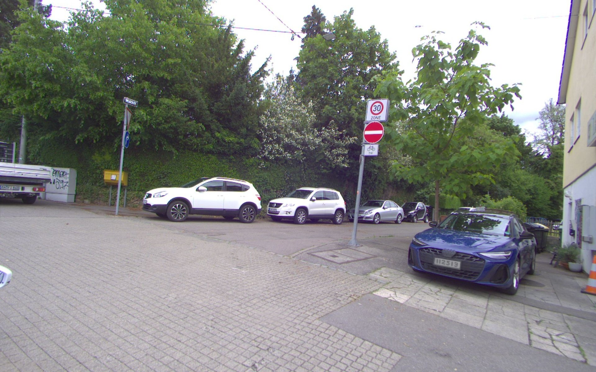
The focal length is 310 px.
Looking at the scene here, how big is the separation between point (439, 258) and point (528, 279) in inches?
133

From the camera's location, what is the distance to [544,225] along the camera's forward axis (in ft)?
54.6

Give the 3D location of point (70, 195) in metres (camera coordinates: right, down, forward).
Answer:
(-9.89, 0.04, 13.23)

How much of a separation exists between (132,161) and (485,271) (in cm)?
1347

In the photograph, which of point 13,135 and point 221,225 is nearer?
point 221,225

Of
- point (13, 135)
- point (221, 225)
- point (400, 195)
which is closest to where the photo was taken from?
point (221, 225)

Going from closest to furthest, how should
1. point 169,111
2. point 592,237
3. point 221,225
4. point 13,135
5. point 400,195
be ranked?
point 592,237 < point 221,225 < point 169,111 < point 13,135 < point 400,195

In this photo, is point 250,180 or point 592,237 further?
point 250,180

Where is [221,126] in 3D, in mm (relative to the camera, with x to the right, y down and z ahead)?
(-3427, -2842, 13433)

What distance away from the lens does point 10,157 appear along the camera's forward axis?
1192cm

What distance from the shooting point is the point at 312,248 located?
7644 mm

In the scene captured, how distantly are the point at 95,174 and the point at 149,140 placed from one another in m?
2.84

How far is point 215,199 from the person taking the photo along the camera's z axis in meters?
10.9

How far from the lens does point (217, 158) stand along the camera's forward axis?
45.4 ft

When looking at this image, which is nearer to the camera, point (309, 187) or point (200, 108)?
point (200, 108)

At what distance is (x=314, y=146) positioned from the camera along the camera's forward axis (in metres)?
15.9

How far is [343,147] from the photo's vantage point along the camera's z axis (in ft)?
52.0

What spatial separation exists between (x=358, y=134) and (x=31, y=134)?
15329mm

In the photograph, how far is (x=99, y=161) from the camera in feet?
43.5

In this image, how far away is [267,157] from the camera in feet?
48.4

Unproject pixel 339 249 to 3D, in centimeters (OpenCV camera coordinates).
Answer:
(104, 138, 793)

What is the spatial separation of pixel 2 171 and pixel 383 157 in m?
17.9

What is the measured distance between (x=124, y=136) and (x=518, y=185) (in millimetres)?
41693
